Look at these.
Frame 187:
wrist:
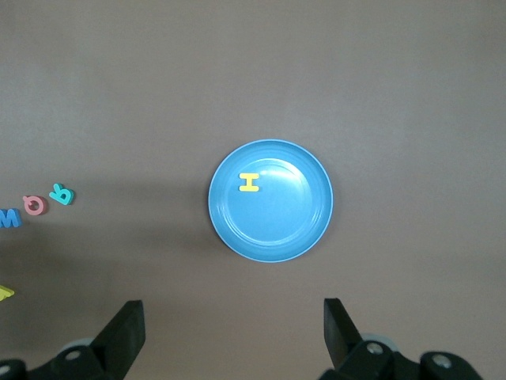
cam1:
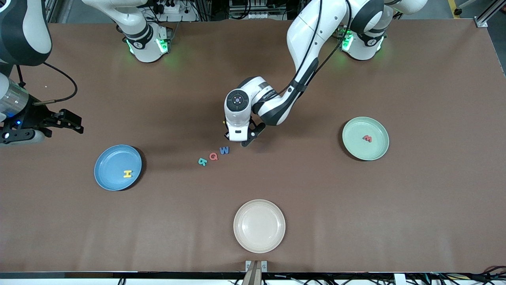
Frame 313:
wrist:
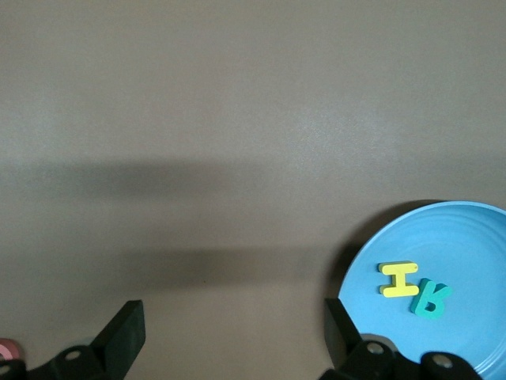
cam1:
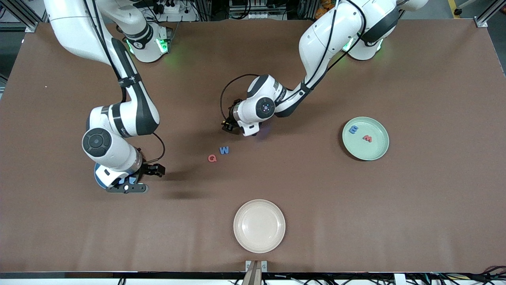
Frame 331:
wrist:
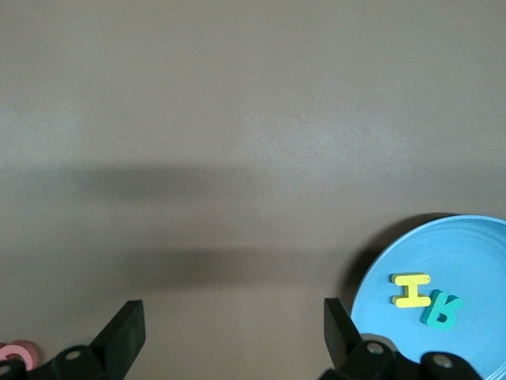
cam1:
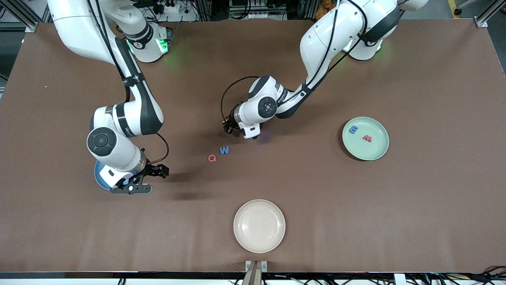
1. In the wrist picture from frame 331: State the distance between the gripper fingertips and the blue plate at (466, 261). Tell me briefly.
0.234 meters, roughly.
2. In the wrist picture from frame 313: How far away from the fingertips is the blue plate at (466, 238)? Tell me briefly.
0.226 meters away.
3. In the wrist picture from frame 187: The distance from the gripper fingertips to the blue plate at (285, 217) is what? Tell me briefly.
Something like 0.346 meters.
